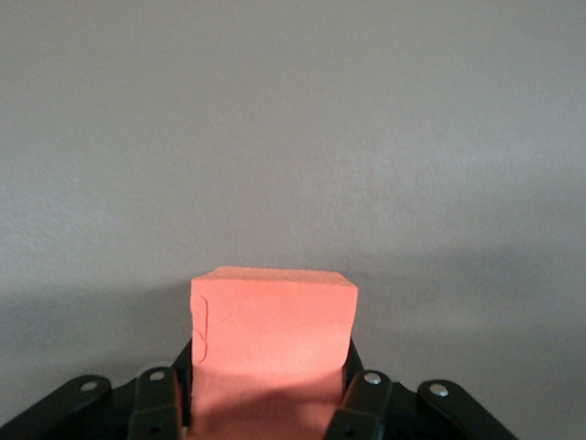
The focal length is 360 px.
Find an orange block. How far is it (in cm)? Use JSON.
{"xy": [273, 327], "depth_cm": 12.7}
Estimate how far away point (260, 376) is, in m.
0.127
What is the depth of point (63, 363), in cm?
17.9
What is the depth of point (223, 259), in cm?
19.0
